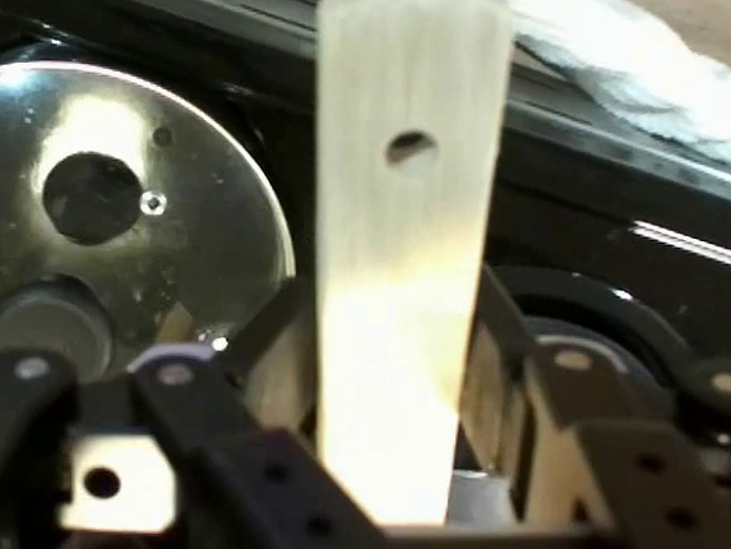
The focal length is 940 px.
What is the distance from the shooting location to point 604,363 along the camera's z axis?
0.135 meters

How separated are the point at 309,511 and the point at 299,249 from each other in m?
0.354

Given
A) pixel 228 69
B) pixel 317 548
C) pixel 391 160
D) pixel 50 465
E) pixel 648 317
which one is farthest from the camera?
pixel 648 317

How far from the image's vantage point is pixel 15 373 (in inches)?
4.49

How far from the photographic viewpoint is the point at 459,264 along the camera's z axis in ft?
0.481

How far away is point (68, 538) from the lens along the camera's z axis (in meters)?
0.113

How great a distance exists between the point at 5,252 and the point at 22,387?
31.0 cm

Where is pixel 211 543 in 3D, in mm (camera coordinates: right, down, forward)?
(-16, 28, 96)

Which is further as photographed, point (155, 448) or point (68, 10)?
point (68, 10)

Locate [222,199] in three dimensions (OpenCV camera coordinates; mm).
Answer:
(-60, -32, 392)

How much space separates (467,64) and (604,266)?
1.182ft

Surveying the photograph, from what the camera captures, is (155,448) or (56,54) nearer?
(155,448)

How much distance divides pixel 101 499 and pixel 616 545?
0.192ft

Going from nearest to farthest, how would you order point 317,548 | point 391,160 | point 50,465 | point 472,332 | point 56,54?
point 317,548 < point 50,465 < point 391,160 < point 472,332 < point 56,54

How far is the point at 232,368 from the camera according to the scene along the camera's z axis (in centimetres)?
13.0

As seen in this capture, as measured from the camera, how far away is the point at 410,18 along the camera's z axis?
124 millimetres

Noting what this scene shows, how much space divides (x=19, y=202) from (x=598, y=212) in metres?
0.266

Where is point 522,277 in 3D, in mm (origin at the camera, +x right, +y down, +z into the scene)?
(73, 1, 466)

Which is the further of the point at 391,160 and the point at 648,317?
the point at 648,317

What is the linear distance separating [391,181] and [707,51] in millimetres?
1424

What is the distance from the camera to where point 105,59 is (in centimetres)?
37.8

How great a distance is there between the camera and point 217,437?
0.103 meters

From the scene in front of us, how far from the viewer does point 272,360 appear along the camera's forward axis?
0.140 metres
